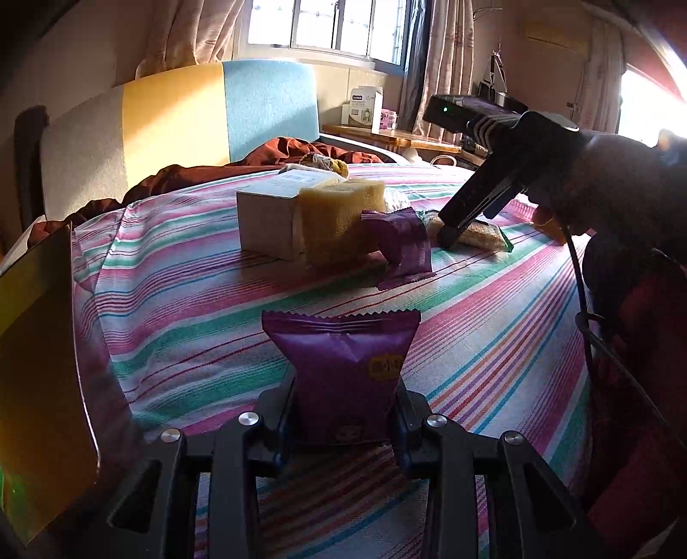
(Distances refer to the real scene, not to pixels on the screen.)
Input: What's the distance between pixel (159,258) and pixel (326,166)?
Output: Around 23.3 centimeters, point to point.
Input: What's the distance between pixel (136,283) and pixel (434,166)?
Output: Around 68.9 centimeters, point to point.
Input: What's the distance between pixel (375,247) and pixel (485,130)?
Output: Around 13.3 centimeters, point to point.
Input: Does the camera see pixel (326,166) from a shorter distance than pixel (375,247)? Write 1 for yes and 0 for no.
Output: 0
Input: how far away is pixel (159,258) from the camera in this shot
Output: That's 19.3 centimeters.
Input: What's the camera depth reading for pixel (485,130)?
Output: It's roughly 14.8 centimeters from the lens.
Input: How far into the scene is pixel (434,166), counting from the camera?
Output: Around 60.3 centimeters.
